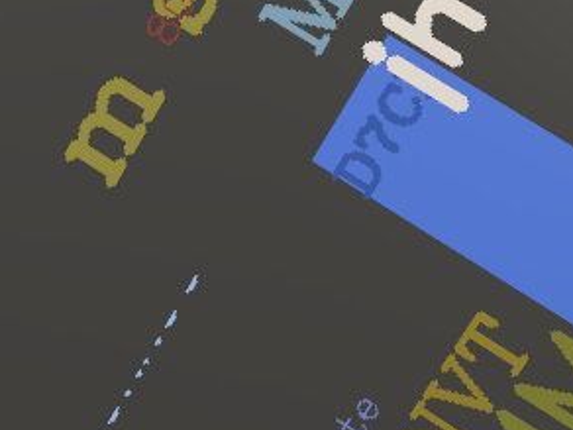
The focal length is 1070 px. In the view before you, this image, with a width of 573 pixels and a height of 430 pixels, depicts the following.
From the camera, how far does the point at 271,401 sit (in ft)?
0.50

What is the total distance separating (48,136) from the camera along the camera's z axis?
0.16 meters

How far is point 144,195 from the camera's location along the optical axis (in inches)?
6.05

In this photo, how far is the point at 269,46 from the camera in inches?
5.83

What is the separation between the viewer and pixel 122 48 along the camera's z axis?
15.2 cm

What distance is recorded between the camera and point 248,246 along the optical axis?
0.15 metres
